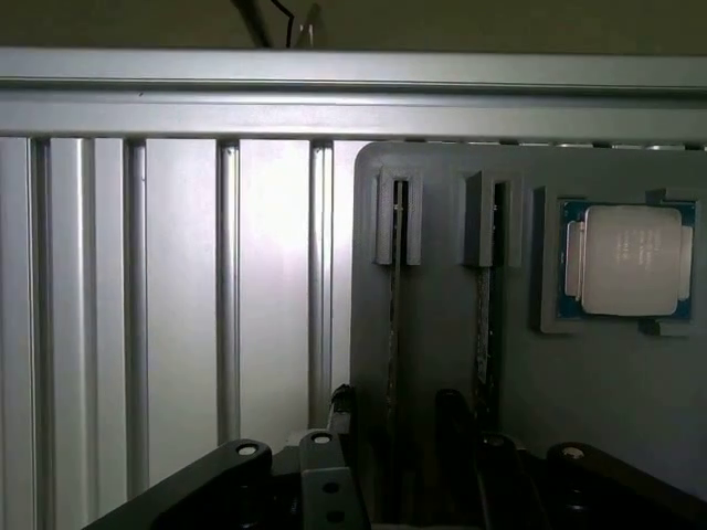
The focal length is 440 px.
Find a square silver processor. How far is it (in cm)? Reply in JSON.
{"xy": [630, 253], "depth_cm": 16.2}
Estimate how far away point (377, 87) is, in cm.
18.1
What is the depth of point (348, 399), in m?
0.15
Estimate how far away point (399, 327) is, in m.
0.17
